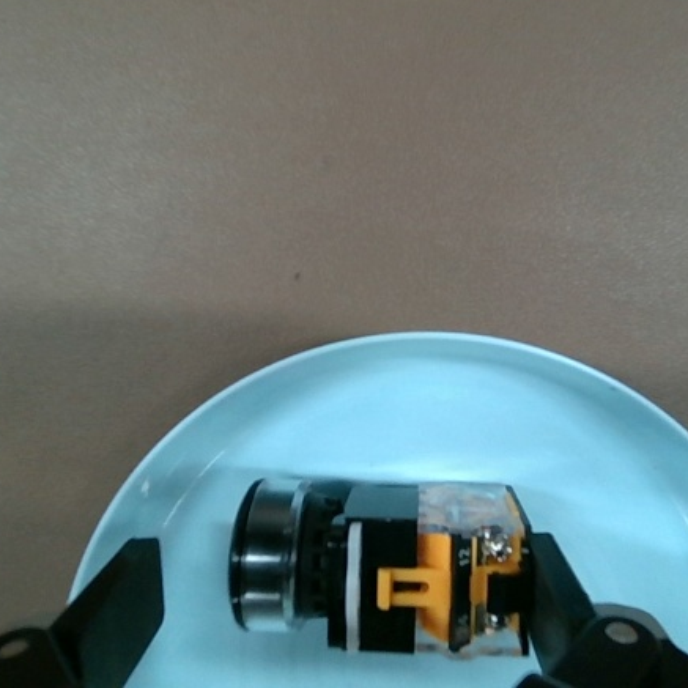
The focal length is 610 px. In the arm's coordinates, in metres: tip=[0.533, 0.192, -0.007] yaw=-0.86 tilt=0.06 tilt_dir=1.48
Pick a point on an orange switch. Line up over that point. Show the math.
Orange switch: pixel (389, 564)
Going straight down, the gripper lands at: (346, 547)
Error right in the picture ≈ 0.013 m
Error up in the picture ≈ 0.010 m (as if seen from straight overhead; perspective puts the point's pixel below the landing spot)
Picture right, in the arm's axes = (cos(yaw), sin(yaw)) = (cos(-0.86), sin(-0.86)) = (0.652, -0.758)
Picture up, in the arm's axes = (-sin(yaw), cos(yaw)) = (0.758, 0.652)
Move = error right × picture right + error up × picture up = 0.013 × (0.652, -0.758) + 0.010 × (0.758, 0.652) = (0.016, -0.003) m
New position = tip + move = (0.533, 0.192) + (0.016, -0.003) = (0.549, 0.189) m
Distance to move = √(0.016² + (-0.003)²) = 0.016 m
Lined up to begin with (within 0.02 m)? 0.016 < 0.02, so yes
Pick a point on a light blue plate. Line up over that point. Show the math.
Light blue plate: pixel (632, 436)
Going straight down, the gripper lands at: (346, 547)
Error right in the picture ≈ 0.074 m
Error up in the picture ≈ 0.030 m
Picture right, in the arm's axes = (cos(yaw), sin(yaw)) = (cos(-0.86), sin(-0.86)) = (0.652, -0.758)
Picture up, in the arm's axes = (-sin(yaw), cos(yaw)) = (0.758, 0.652)
Move = error right × picture right + error up × picture up = 0.074 × (0.652, -0.758) + 0.030 × (0.758, 0.652) = (0.071, -0.037) m
New position = tip + move = (0.533, 0.192) + (0.071, -0.037) = (0.604, 0.155) m
Distance to move = √(0.071² + (-0.037)²) = 0.080 m
Lined up to begin with (within 0.02 m)? 0.080 ≥ 0.02, so no
